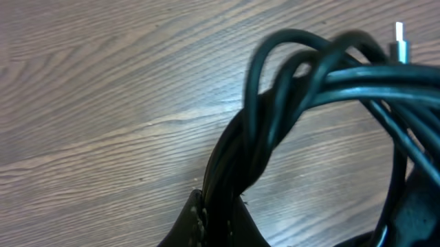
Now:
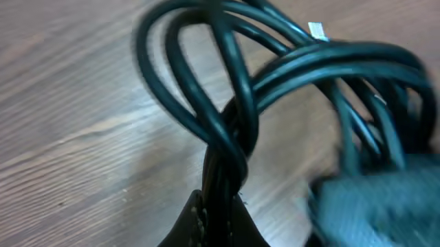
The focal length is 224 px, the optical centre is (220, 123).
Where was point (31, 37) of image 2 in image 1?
[141, 29]
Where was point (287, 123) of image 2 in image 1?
[373, 142]
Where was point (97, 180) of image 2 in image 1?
[173, 164]
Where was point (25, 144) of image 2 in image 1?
[121, 121]
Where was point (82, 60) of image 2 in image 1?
[177, 53]
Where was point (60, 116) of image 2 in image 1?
[152, 100]
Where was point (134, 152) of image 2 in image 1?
[209, 145]
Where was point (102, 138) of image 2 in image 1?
[183, 127]
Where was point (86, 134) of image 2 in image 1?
[170, 120]
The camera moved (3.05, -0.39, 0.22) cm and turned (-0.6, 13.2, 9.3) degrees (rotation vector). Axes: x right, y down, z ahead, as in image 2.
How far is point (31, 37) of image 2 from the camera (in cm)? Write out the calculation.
In image 1: (141, 29)
Lens distortion: small
With the camera's turn undone = (141, 29) rotated by (0.6, -13.2, -9.3) degrees = (59, 34)
Parallax in x = 59 - 31 = 28 px
Pixels from centre = 59 - 220 = -161 px
Depth = (focal length × move right - pixels from centre × move ahead) / parallax = (224 × 3.05 - (-161) × 0.22) / 28 = (683.2 - (-35.42)) / 28 = 718.62 / 28 = 25.7 cm
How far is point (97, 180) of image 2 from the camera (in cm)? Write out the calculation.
In image 1: (173, 164)
Lens distortion: small
With the camera's turn undone = (173, 164) rotated by (0.6, -13.2, -9.3) degrees = (124, 177)
Parallax in x = 124 - 97 = 27 px
Pixels from centre = 124 - 220 = -96 px
Depth = (focal length × move right - pixels from centre × move ahead) / parallax = (224 × 3.05 - (-96) × 0.22) / 27 = (683.2 - (-21.12)) / 27 = 704.32 / 27 = 26.1 cm
